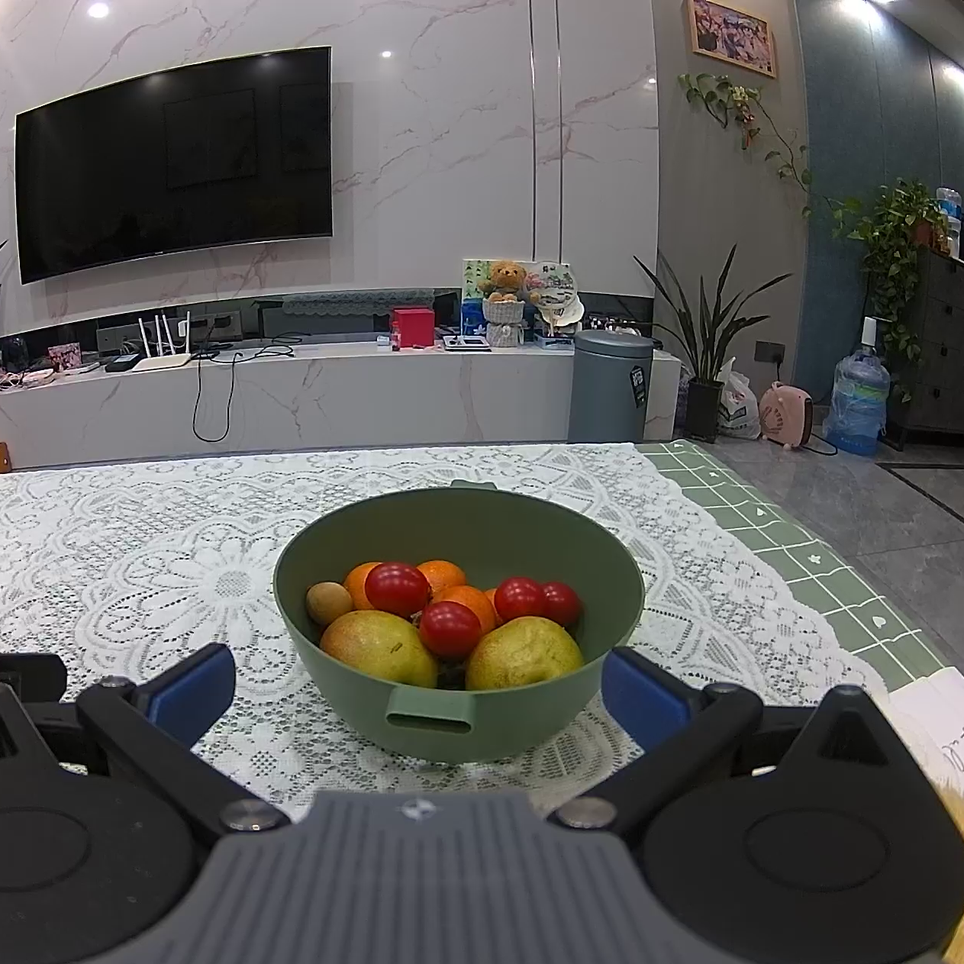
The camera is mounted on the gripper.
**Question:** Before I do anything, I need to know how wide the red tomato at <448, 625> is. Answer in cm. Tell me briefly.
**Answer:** 3.2 centimetres, roughly.

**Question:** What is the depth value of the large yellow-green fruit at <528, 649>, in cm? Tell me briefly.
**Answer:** The large yellow-green fruit at <528, 649> sits about 26.8 centimetres away.

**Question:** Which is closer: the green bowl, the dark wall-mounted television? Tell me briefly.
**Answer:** It's the green bowl.

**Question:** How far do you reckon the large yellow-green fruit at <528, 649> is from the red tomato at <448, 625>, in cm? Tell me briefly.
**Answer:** I get 4.3 centimetres.

